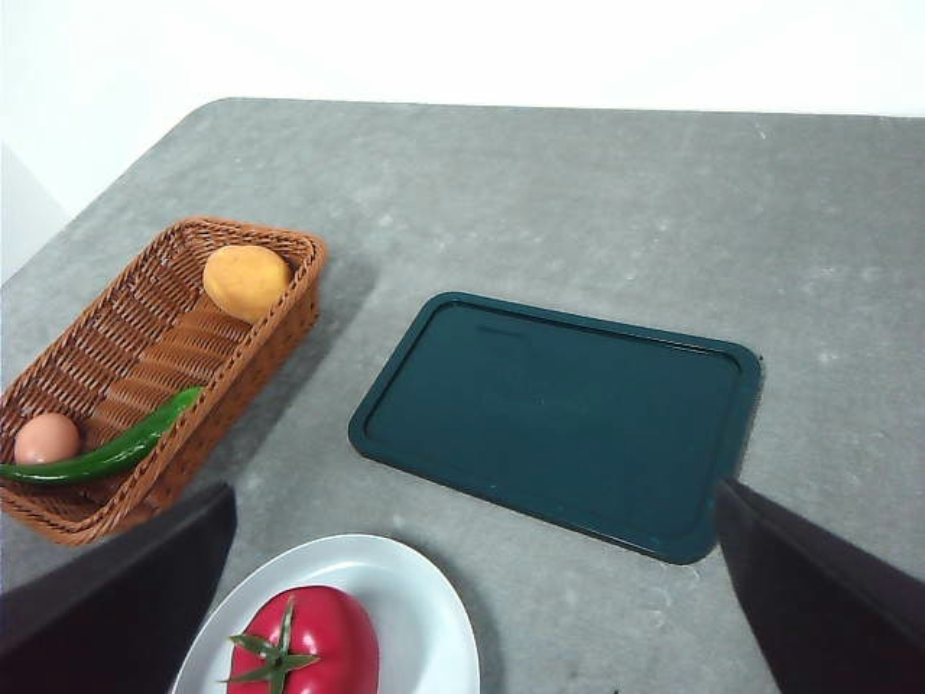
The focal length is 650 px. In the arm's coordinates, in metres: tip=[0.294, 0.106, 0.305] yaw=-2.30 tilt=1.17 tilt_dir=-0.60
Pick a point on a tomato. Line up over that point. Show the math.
Tomato: at (307, 642)
Spot straight below the gripper: below the picture
Error right in the picture ≈ -0.148 m
Error up in the picture ≈ 0.062 m
Picture right, in the arm's axes = (cos(yaw), sin(yaw)) = (cos(-2.30), sin(-2.30)) = (-0.666, -0.746)
Picture up, in the arm's axes = (-sin(yaw), cos(yaw)) = (0.746, -0.666)
Move = error right * picture right + error up * picture up = -0.148 * (-0.666, -0.746) + 0.062 * (0.746, -0.666) = (0.145, 0.069) m
New position = tip + move = (0.294, 0.106) + (0.145, 0.069) = (0.439, 0.175) m
Distance to move = sqrt(0.145^2 + 0.069^2) = 0.161 m
Lined up before the move (within 0.02 m)? 0.161 >= 0.02, so no
